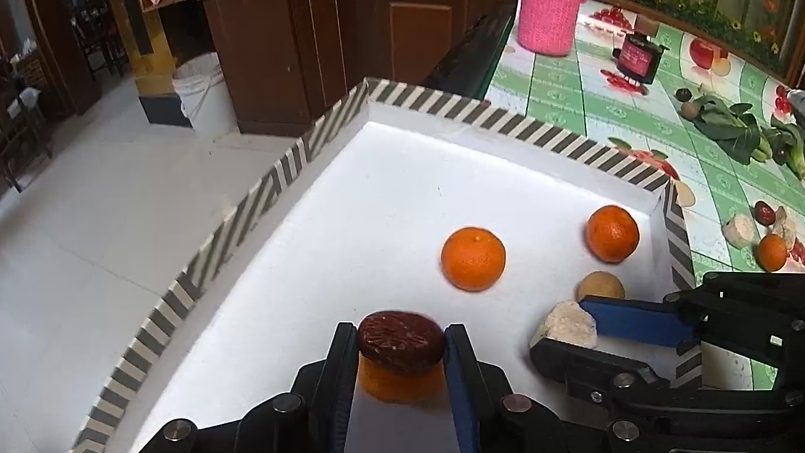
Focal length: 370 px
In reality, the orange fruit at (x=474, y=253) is 1.2 in wide.
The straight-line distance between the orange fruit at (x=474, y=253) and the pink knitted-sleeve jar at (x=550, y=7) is 14.8 in.
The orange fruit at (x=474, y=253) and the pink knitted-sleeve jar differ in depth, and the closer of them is the orange fruit.
